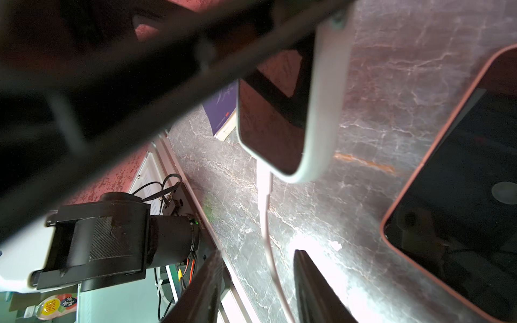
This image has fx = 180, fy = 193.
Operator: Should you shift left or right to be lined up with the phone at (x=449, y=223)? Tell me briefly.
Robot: Right, as far as I can tell.
